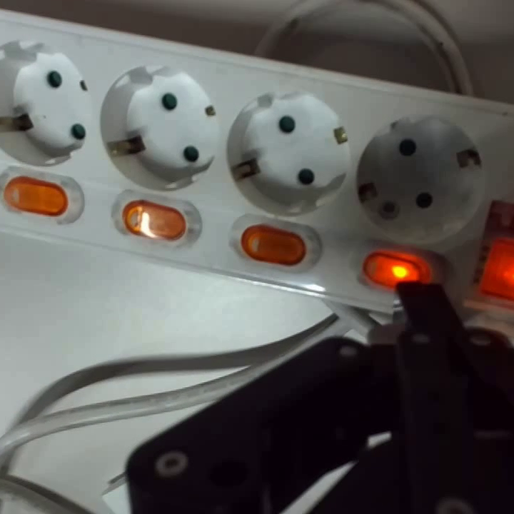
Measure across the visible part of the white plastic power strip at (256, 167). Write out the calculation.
True size ≈ 7.2 cm
Endpoints: (236, 277), (276, 63)
Size in the image = √((276 - 236)² + (277 - 63)²) = 218 px
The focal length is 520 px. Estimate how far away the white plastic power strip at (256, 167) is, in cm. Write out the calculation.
Depth = focal length × true size / size in the image = 520 × 7.2 / 218 = 17.2 cm
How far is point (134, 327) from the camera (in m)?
0.24
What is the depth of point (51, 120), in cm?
18.9
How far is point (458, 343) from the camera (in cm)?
12.8
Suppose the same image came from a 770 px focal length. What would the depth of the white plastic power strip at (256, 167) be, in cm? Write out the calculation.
Depth = focal length × true size / size in the image = 770 × 7.2 / 218 = 25.4 cm
